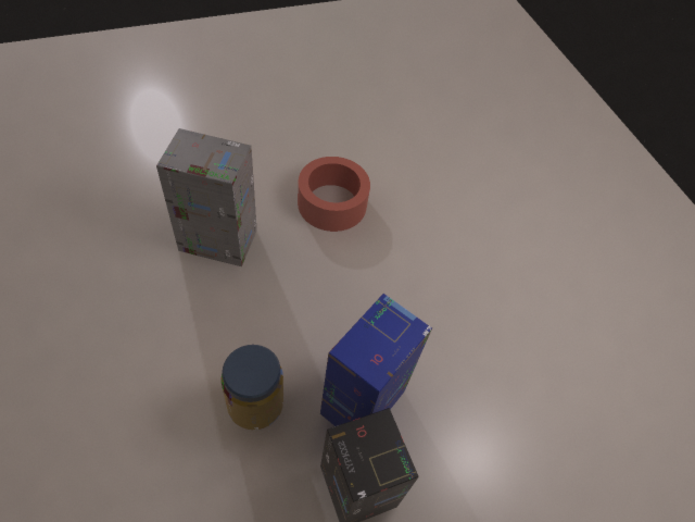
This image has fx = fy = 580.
The range from the camera to the box at pixel (373, 362) is 55 centimeters.
In the depth comparison of the spot at pixel (240, 399) and the spot at pixel (291, 335), the closer one is the spot at pixel (240, 399).
The depth of the spot at pixel (299, 206) is 86 centimeters.
